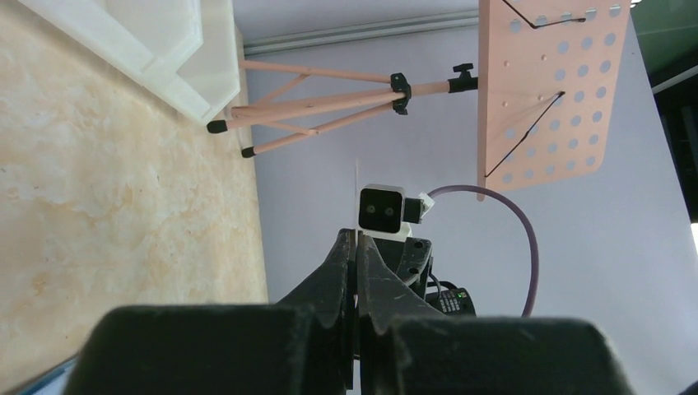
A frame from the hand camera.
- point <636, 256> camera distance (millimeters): 791
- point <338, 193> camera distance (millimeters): 802
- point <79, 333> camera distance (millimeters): 248
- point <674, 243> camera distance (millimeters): 795
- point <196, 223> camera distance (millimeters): 451
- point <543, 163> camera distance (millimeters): 659
